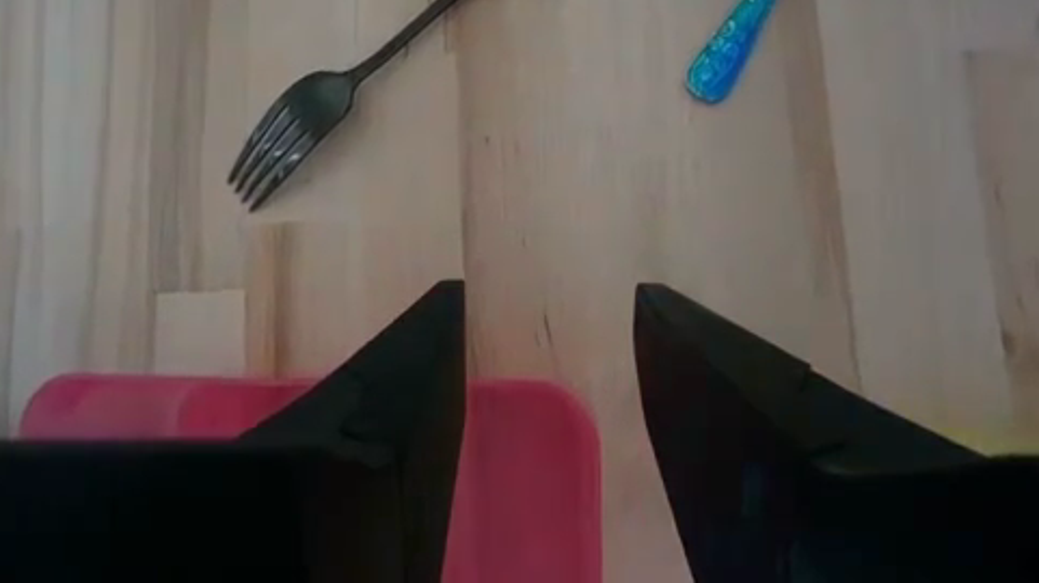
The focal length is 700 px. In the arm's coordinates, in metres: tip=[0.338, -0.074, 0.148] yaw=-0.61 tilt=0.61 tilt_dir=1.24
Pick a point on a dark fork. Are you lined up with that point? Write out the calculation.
Dark fork: pixel (299, 119)
Going straight down, the gripper lands at: (612, 350)
Error right in the picture: about -0.119 m
Error up in the picture: about 0.090 m
Picture right, in the arm's axes = (cos(yaw), sin(yaw)) = (cos(-0.61), sin(-0.61)) = (0.820, -0.573)
Picture up, in the arm's axes = (-sin(yaw), cos(yaw)) = (0.573, 0.820)
Move = error right * picture right + error up * picture up = -0.119 * (0.820, -0.573) + 0.090 * (0.573, 0.820) = (-0.046, 0.142) m
Target = tip + move = (0.338, -0.074) + (-0.046, 0.142) = (0.292, 0.068) m
Length of the move = sqrt((-0.046)^2 + 0.142^2) = 0.149 m
Lined up (within 0.02 m)? 0.149 >= 0.02, so no
